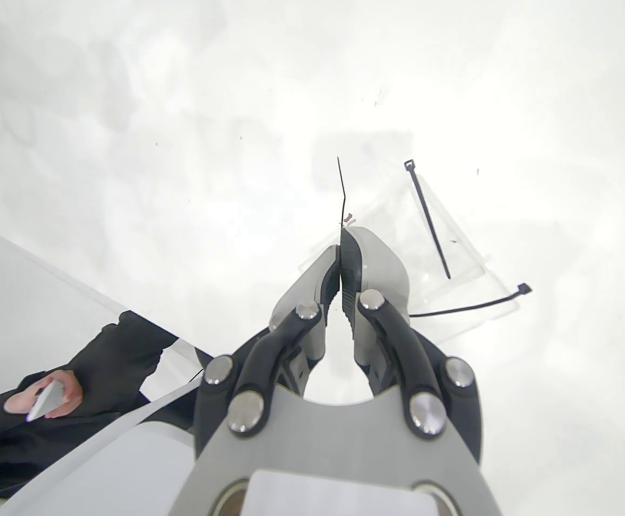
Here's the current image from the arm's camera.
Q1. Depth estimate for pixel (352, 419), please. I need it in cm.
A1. 6.0

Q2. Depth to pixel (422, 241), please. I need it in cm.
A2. 16.1

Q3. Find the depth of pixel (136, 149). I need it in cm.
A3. 21.5

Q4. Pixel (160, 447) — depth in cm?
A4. 28.3

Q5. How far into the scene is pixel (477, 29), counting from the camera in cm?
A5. 11.0

